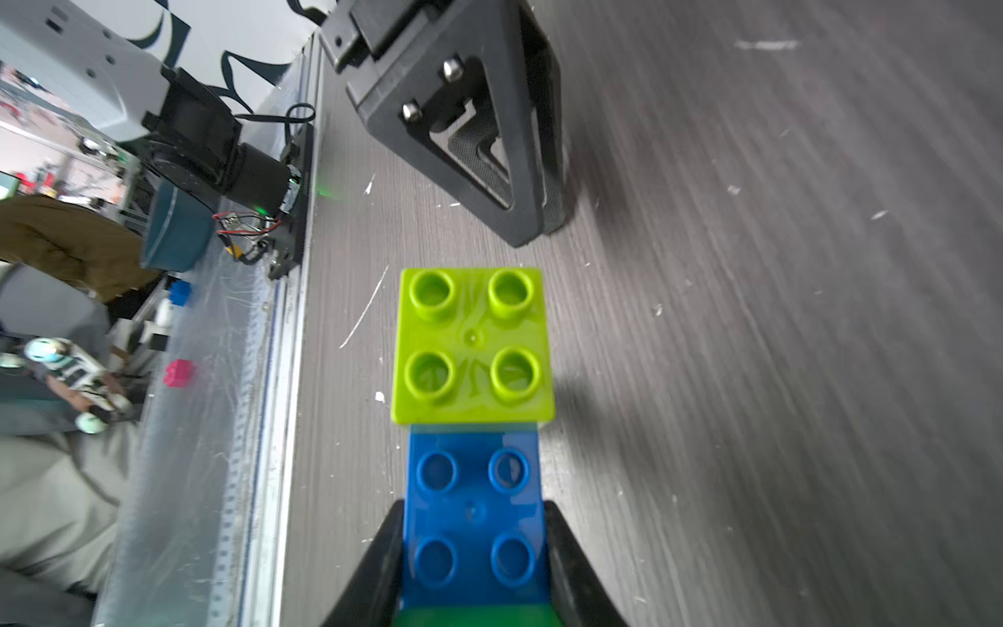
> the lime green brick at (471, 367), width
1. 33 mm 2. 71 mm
1. 33 mm
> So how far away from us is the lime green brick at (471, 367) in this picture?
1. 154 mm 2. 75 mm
2. 75 mm
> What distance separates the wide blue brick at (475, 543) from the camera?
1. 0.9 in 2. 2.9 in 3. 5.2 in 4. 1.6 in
2. 2.9 in
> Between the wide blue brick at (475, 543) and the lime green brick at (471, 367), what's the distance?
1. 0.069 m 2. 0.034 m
2. 0.034 m
